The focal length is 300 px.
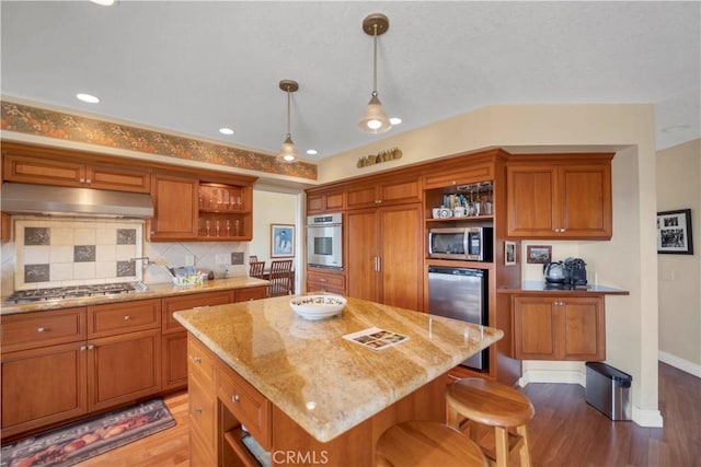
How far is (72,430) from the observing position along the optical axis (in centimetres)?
223

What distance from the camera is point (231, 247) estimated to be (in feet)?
12.0

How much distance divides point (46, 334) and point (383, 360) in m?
2.58

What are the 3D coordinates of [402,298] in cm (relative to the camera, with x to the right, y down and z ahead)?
(58, 72, 330)

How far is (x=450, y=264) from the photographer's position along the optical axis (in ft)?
9.52

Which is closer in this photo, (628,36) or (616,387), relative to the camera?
(628,36)

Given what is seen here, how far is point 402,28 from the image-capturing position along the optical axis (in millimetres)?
1602

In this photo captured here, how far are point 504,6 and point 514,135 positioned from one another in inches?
49.4

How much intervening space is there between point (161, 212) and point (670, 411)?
16.1ft

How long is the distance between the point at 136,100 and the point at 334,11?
1883 mm

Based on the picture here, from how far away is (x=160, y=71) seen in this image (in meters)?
2.02

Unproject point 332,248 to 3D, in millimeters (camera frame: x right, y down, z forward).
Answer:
(-254, 215, 4172)

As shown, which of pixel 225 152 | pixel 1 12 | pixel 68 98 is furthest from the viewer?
pixel 225 152

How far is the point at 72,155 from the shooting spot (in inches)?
98.9

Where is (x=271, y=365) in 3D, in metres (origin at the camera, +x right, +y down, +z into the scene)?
(-0.29, 0.48, 1.08)

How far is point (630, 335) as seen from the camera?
252 cm

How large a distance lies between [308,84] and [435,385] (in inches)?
83.3

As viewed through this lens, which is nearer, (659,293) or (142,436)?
(142,436)

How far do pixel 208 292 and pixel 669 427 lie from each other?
401 cm

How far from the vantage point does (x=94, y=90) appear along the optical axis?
2.24m

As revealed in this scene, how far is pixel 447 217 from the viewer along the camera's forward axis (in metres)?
2.97

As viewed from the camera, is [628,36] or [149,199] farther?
[149,199]

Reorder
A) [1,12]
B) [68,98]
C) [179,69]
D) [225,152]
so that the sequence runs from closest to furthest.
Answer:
[1,12], [179,69], [68,98], [225,152]
